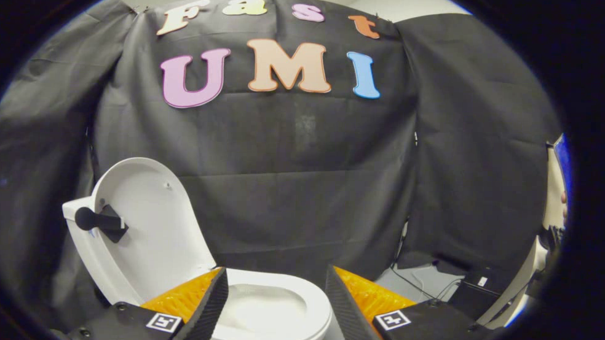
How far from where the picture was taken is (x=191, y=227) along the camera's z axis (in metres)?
0.514

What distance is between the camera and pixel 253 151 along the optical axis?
2.481 ft

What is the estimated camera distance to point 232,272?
0.488 m

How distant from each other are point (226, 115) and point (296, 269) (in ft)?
2.721

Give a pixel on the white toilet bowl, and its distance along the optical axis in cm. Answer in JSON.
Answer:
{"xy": [276, 314], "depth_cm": 38.5}

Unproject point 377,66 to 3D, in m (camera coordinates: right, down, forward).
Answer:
(0.409, -0.637, 0.878)

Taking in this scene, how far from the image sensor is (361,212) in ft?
3.047

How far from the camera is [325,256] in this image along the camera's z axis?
86.6 centimetres

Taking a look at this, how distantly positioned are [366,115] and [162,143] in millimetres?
887

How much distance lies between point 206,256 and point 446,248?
1373 mm

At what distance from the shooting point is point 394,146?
97.6 cm

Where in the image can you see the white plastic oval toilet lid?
(153,223)

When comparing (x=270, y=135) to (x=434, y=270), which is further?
(x=434, y=270)

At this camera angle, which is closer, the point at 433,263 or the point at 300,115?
the point at 300,115

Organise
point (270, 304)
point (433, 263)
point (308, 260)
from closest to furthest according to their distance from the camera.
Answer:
point (270, 304), point (308, 260), point (433, 263)

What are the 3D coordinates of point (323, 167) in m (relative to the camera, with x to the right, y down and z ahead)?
(0.091, -0.015, 0.859)

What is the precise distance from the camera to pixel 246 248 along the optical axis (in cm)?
75.9

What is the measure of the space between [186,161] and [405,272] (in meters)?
1.338

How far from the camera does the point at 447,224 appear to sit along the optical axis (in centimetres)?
96.8
